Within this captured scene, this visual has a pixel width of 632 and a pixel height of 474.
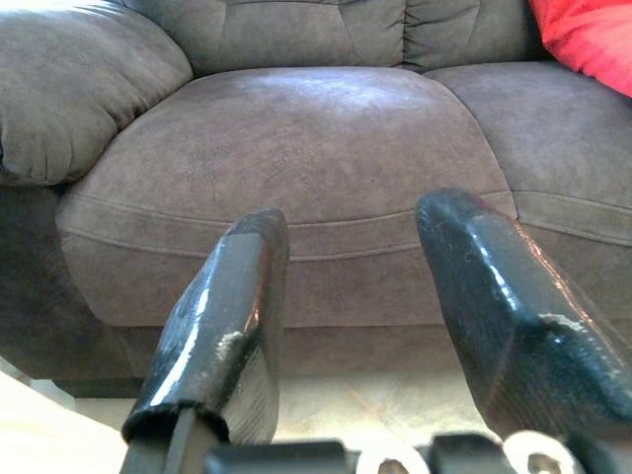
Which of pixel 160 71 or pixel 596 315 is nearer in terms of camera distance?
pixel 596 315

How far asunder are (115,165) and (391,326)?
0.385 metres

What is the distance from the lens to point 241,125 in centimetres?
48.7

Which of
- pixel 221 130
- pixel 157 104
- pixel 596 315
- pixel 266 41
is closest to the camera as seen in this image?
pixel 596 315

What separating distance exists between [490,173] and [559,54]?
1.242 feet

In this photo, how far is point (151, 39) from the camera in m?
0.712

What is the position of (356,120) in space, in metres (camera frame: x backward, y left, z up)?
(-0.493, -0.052, 0.136)

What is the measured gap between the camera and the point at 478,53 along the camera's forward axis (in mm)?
823

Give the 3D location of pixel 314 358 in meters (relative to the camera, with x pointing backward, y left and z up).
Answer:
(-0.572, 0.000, -0.186)

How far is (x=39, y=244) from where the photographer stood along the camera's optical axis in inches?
17.29

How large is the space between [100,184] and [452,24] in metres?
0.750

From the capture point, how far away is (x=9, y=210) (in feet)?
1.355

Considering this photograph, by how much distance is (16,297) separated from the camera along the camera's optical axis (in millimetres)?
490

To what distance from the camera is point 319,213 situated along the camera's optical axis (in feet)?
1.404

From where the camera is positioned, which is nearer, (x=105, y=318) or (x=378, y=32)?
(x=105, y=318)

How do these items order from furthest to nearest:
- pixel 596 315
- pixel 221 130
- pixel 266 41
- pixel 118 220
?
1. pixel 266 41
2. pixel 221 130
3. pixel 118 220
4. pixel 596 315

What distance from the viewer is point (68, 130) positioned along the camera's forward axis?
1.335 ft

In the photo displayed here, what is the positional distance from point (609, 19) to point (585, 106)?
0.579ft

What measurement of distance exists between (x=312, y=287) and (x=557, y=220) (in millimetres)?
283

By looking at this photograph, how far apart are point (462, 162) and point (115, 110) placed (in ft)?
1.407

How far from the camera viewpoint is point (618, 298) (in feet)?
1.560

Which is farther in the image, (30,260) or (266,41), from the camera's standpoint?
(266,41)

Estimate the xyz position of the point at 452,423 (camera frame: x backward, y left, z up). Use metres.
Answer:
(-0.645, -0.227, -0.316)
